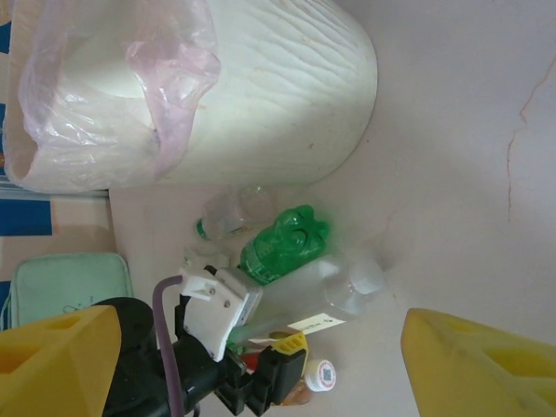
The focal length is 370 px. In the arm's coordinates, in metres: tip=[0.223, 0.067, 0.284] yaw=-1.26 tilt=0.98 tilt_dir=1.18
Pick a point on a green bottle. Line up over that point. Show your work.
Green bottle: pixel (286, 240)
Going straight down, the gripper lands at: (533, 265)
Offset right in the picture ~ -0.214 m
Offset up in the picture ~ 0.014 m
Picture right, in the arm's axes = (cos(yaw), sin(yaw)) = (cos(-1.26), sin(-1.26)) = (0.306, -0.952)
Picture up, in the arm's axes = (-sin(yaw), cos(yaw)) = (0.952, 0.306)
Move = offset right * picture right + offset up * picture up = -0.214 * (0.306, -0.952) + 0.014 * (0.952, 0.306) = (-0.052, 0.208) m
Target = tip + move = (0.223, 0.067) + (-0.052, 0.208) = (0.171, 0.275) m
Length of the move = sqrt((-0.052)**2 + 0.208**2) = 0.214 m
Lined up already (within 0.02 m)? 0.214 >= 0.02, so no
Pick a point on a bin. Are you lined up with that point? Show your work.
Bin: pixel (267, 92)
Going straight down, the gripper lands at: (533, 265)
Offset right in the picture ~ -0.128 m
Offset up in the picture ~ 0.130 m
Picture right, in the arm's axes = (cos(yaw), sin(yaw)) = (cos(-1.26), sin(-1.26)) = (0.306, -0.952)
Picture up, in the arm's axes = (-sin(yaw), cos(yaw)) = (0.952, 0.306)
Move = offset right * picture right + offset up * picture up = -0.128 * (0.306, -0.952) + 0.130 * (0.952, 0.306) = (0.085, 0.162) m
Target = tip + move = (0.223, 0.067) + (0.085, 0.162) = (0.308, 0.229) m
Length of the move = sqrt(0.085**2 + 0.162**2) = 0.183 m
Lined up (within 0.02 m)? 0.183 >= 0.02, so no
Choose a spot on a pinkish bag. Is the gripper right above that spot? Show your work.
Pinkish bag: pixel (169, 73)
Going straight down, the gripper lands at: (533, 265)
Offset right in the picture ~ -0.109 m
Offset up in the picture ~ 0.112 m
Picture right, in the arm's axes = (cos(yaw), sin(yaw)) = (cos(-1.26), sin(-1.26)) = (0.306, -0.952)
Picture up, in the arm's axes = (-sin(yaw), cos(yaw)) = (0.952, 0.306)
Move = offset right * picture right + offset up * picture up = -0.109 * (0.306, -0.952) + 0.112 * (0.952, 0.306) = (0.073, 0.138) m
Target = tip + move = (0.223, 0.067) + (0.073, 0.138) = (0.296, 0.205) m
Length of the move = sqrt(0.073**2 + 0.138**2) = 0.156 m
Lined up (within 0.02 m)? 0.156 >= 0.02, so no
